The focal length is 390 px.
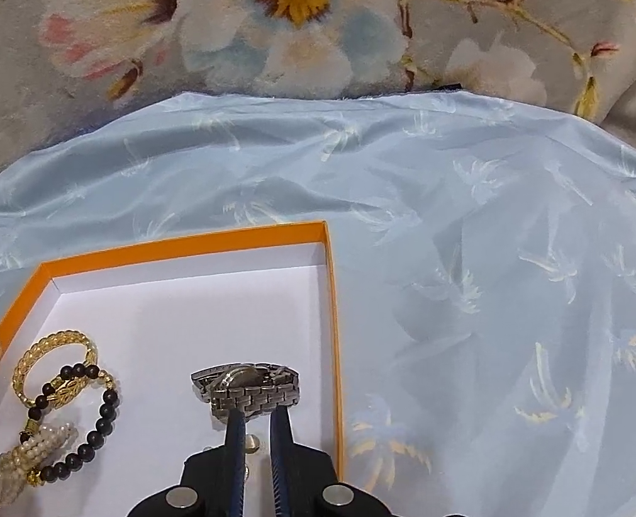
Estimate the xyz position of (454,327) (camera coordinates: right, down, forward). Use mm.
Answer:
(69, 32, 184)

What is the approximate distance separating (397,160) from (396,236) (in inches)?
3.08

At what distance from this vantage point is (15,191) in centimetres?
33.4

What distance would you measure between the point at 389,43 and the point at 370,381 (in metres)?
0.337

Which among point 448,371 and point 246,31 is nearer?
point 448,371

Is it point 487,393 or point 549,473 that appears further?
point 487,393

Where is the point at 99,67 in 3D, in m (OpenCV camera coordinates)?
(-0.214, -0.213, 0.329)

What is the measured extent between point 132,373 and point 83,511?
0.079 m

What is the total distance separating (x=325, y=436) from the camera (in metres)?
0.149

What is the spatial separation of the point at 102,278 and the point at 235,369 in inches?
5.71

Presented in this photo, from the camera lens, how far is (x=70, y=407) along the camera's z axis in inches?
6.53

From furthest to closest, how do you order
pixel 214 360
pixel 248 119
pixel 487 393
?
pixel 248 119
pixel 214 360
pixel 487 393

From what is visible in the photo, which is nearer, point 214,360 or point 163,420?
point 163,420

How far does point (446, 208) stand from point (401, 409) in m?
0.153

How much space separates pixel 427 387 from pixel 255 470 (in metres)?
0.083

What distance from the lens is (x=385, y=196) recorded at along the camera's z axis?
0.919ft

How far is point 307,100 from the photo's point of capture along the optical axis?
359 mm

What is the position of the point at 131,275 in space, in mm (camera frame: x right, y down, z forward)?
(-124, 9, 240)

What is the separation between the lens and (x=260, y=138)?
30.7 centimetres

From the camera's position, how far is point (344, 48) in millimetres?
354

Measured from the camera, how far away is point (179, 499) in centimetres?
6.6

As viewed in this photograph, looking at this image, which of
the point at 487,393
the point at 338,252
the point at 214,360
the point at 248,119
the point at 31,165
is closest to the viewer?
the point at 487,393

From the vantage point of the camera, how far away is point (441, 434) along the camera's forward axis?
0.144m
